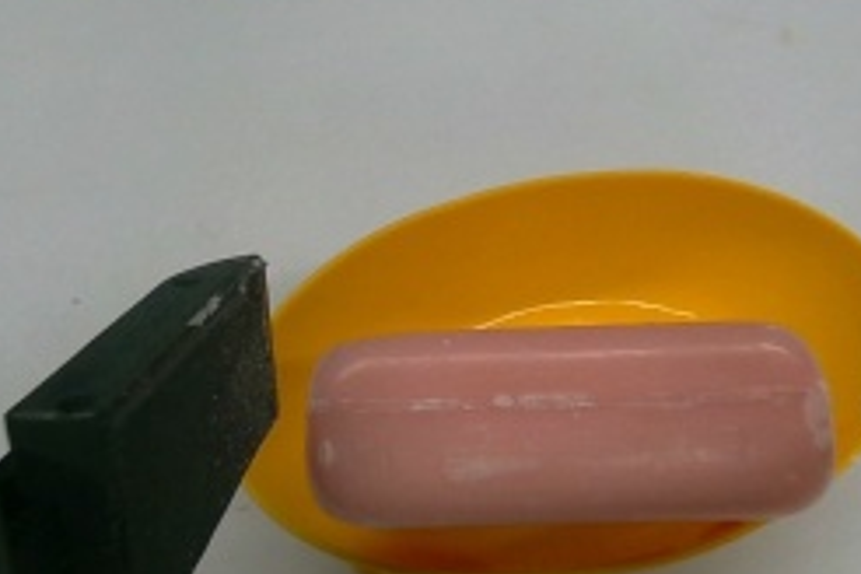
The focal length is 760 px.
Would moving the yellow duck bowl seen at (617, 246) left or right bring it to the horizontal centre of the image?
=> Left.
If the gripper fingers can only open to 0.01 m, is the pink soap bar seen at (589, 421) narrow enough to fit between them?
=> No.
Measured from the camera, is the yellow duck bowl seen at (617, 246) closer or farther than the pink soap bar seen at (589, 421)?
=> Farther.
